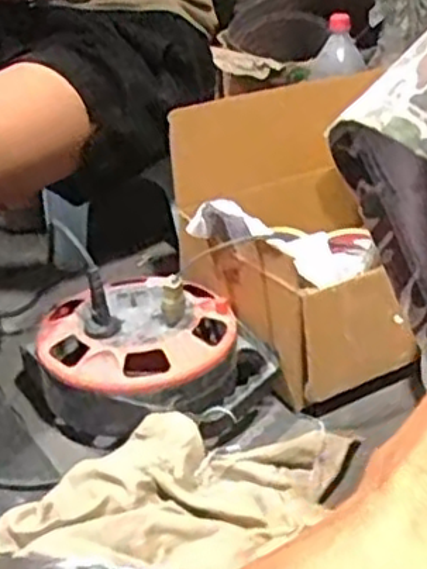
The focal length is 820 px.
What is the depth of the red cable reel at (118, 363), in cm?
85.7
